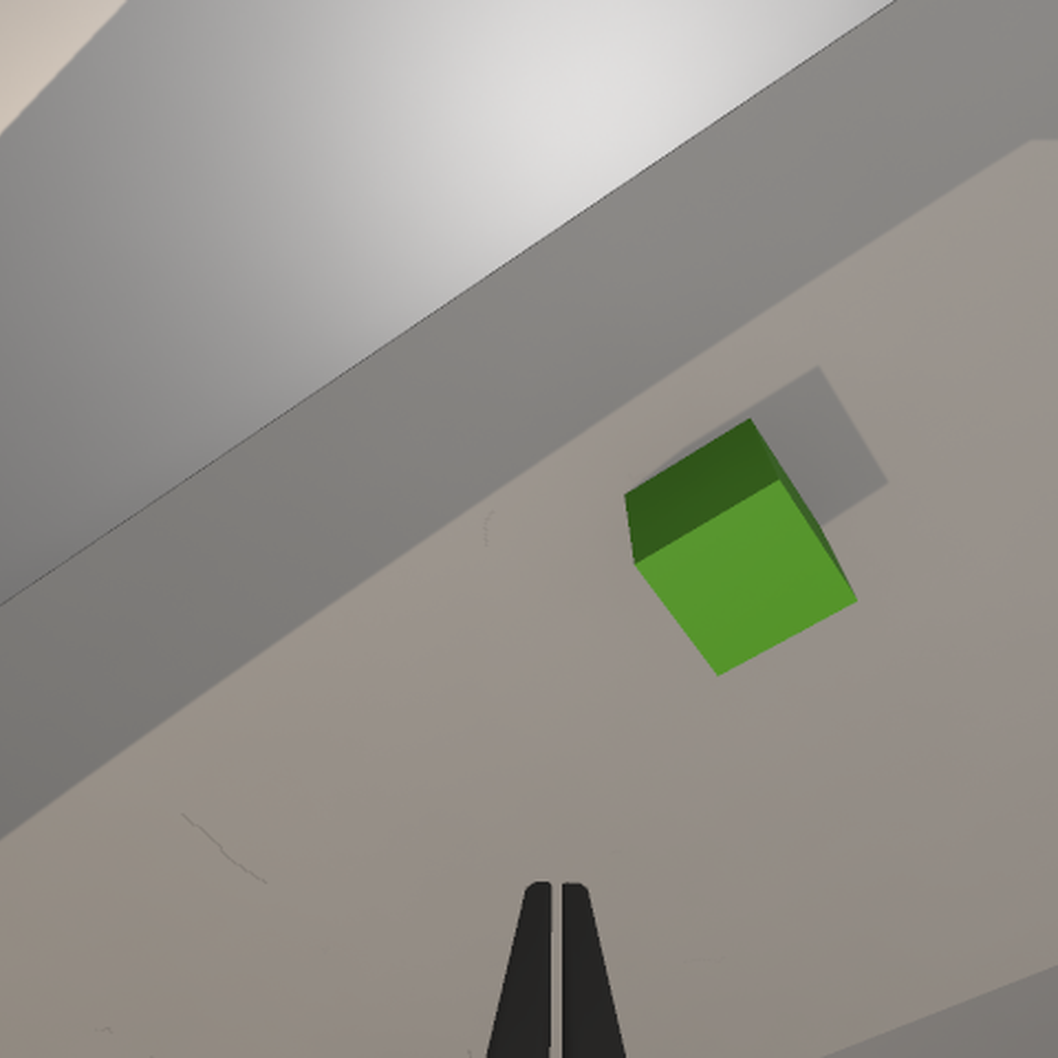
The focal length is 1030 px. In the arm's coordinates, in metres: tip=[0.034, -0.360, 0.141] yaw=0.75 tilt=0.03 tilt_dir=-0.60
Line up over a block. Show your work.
Block: at (735, 549)
Spot straight below the gripper: (554, 426)
Offset right in the image: about 0.034 m
Offset up in the image: about -0.012 m
Image right, in the arm's axes = (cos(yaw), sin(yaw)) = (cos(0.75), sin(0.75)) = (0.732, 0.682)
Image up, in the arm's axes = (-sin(yaw), cos(yaw)) = (-0.682, 0.732)
Move = offset right * image right + offset up * image up = 0.034 * (0.732, 0.682) + (-0.012) * (-0.682, 0.732) = (0.033, 0.014) m
Goal = tip + move = (0.034, -0.360) + (0.033, 0.014) = (0.067, -0.346) m
Length of the move = sqrt(0.033^2 + 0.014^2) = 0.036 m
Lined up before the move (within 0.02 m)? 0.036 >= 0.02, so no
